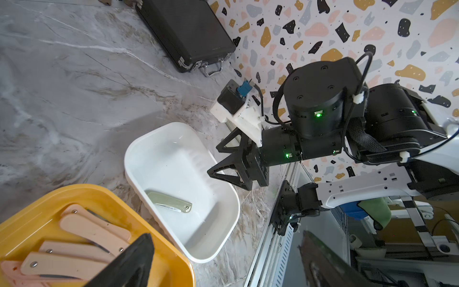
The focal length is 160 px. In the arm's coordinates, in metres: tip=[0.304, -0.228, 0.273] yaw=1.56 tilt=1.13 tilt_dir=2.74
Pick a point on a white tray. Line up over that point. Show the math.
White tray: at (168, 157)
Where the gripper would land: (130, 245)
Gap right in the image: about 0.032 m
Gap up in the image: about 0.163 m
Image right, in the arm's axes = (cos(yaw), sin(yaw)) = (cos(1.56), sin(1.56)) = (0.011, 1.000)
Image up, in the arm's axes = (-sin(yaw), cos(yaw)) = (-1.000, 0.011)
Move = gap right * image right + gap up * image up = 0.032 * (0.011, 1.000) + 0.163 * (-1.000, 0.011) = (-0.163, 0.034) m
Goal = tip + move = (0.304, -0.228) + (-0.163, 0.034) = (0.141, -0.194) m
Distance to move = sqrt((-0.163)^2 + 0.034^2) = 0.167 m
Lined up before the move (within 0.02 m)? 0.167 >= 0.02, so no
